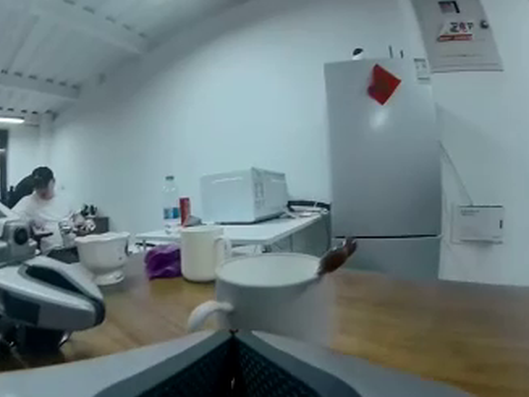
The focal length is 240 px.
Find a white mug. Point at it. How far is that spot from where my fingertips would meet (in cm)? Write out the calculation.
Where the fingertips would meet: at (224, 335), depth ≈ 10.7 cm
White mug: at (266, 292), depth ≈ 13.8 cm
Ahead = object depth − fingertip depth = 13.8 − 10.7 = 3.1 cm
Right of the fingertips ≈ 2.2 cm
Down from the fingertips ≈ -1.1 cm
Total distance = √(ahead² + right² + down²) = √(3.1² + 2.2² + (-1.1)²) = 4.0 cm
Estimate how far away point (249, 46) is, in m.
1.739
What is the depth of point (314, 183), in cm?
161.0
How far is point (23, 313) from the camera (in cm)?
15.1
